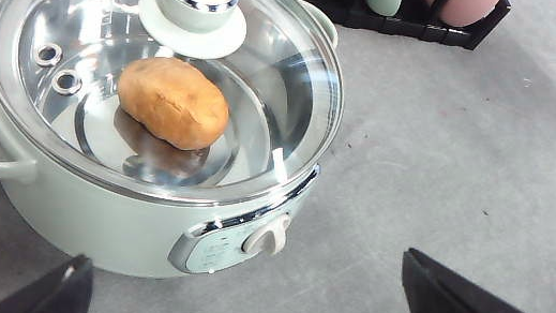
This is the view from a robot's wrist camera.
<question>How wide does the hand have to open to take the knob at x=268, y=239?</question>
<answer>3.2cm.</answer>
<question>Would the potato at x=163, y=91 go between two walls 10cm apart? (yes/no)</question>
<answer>Yes.</answer>
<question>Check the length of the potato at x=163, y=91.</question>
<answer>9.0cm.</answer>
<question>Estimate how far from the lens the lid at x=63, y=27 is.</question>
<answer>37.0cm.</answer>
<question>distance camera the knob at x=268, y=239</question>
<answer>32.7cm.</answer>
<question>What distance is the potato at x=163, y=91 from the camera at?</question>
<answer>36.5cm.</answer>
